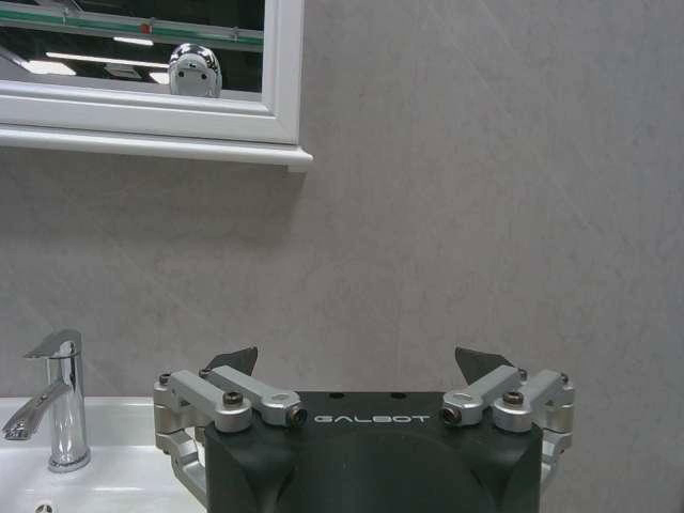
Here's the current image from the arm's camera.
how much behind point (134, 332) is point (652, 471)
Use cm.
14

